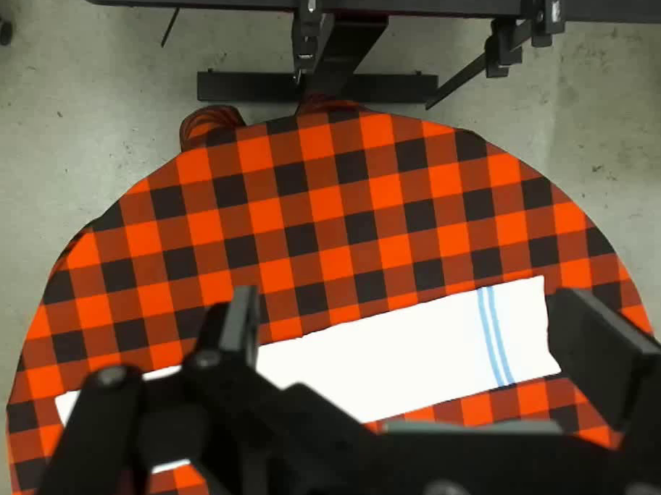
Q1. Along the viewing direction, how far away is pixel [635, 263]? Give it in cm.
A1. approximately 163.2 centimeters

Q2. Tell me the distance between the camera and pixel [563, 465]. Give it in cm.
A2. approximately 9.2 centimeters

Q3. How far back is pixel [117, 294] relative to pixel [309, 436], as seen by the camera? Give it in cm.
A3. approximately 62.0 centimeters

